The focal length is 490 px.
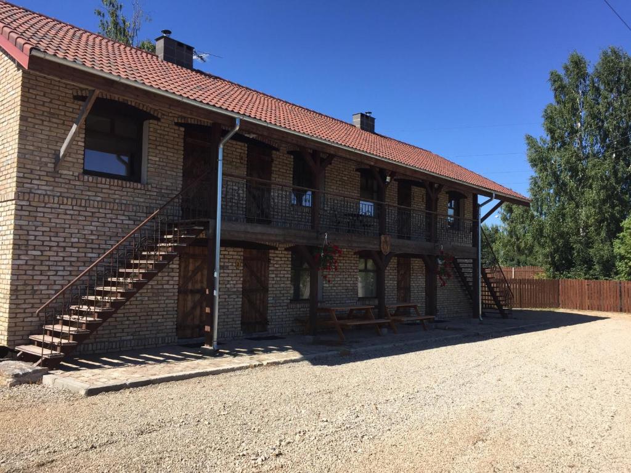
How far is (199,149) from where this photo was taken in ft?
34.3

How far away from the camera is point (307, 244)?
35.5 feet

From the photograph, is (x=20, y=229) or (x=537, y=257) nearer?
(x=20, y=229)

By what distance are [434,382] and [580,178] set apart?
2481cm

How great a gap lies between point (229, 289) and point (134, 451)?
22.2 ft

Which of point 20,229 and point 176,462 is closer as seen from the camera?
point 176,462

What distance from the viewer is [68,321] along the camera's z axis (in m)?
7.63

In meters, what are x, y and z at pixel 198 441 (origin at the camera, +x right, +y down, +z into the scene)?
(-1.03, 1.81, 4.33)

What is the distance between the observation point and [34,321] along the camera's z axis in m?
7.80

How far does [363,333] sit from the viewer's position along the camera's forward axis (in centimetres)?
1255

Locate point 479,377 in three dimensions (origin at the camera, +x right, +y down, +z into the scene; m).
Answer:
(2.49, 2.15, 7.46)

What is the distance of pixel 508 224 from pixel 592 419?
30.1 meters

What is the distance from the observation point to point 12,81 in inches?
321

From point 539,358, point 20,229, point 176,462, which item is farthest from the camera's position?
point 539,358

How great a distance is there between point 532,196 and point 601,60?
8.33m

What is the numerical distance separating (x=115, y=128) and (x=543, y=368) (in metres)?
8.74

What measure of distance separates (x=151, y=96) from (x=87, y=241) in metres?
2.74

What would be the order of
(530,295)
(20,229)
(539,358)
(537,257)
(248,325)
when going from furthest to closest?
(537,257)
(530,295)
(248,325)
(539,358)
(20,229)

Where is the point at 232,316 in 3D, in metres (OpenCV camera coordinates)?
(-1.82, 1.76, 10.81)

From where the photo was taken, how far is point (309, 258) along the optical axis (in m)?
11.0

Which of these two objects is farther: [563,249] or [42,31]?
[563,249]

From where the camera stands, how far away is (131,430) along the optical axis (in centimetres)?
459

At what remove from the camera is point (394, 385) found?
6805mm
